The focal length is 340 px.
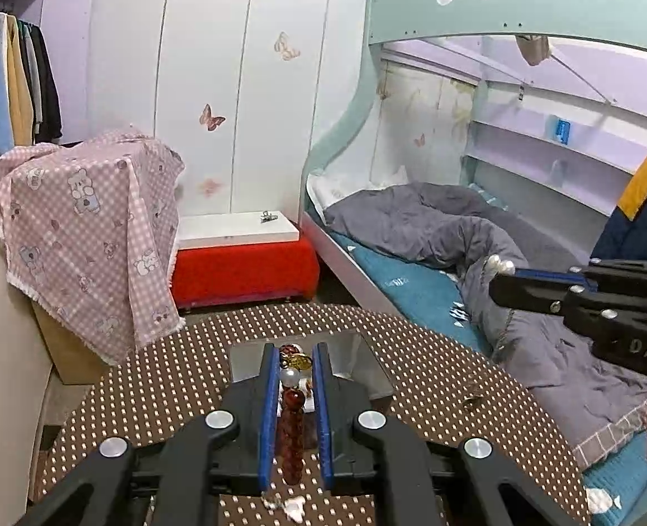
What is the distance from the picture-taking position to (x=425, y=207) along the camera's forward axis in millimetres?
1574

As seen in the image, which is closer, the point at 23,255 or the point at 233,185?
the point at 23,255

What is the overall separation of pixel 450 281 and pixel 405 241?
0.799 ft

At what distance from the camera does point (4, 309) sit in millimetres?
670

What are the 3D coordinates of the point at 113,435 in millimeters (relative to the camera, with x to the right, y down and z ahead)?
(-201, 168, 258)

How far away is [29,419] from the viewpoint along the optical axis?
706mm

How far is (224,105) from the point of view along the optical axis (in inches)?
57.99

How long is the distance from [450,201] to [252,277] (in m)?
1.03

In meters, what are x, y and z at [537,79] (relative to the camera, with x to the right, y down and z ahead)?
(1.263, -1.058, 1.505)

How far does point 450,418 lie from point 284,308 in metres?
0.28

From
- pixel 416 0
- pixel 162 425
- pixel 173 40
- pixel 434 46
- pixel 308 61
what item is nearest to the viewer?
pixel 162 425

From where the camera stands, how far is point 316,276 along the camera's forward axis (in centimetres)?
169.6

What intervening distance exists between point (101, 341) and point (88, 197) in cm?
47.3

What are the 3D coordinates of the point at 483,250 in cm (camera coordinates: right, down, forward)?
(55.6, -4.6, 110.9)

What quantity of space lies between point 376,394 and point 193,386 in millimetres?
198

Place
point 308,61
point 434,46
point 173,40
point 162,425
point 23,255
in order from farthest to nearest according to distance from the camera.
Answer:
1. point 434,46
2. point 308,61
3. point 173,40
4. point 23,255
5. point 162,425

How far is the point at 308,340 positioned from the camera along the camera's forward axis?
34.5cm

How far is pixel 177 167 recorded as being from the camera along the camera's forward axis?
138.1cm

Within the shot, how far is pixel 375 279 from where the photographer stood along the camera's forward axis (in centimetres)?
123.1

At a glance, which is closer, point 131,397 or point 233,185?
point 131,397

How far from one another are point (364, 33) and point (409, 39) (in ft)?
1.28

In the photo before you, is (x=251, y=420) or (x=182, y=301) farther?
(x=182, y=301)

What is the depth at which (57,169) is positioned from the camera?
2.339 ft
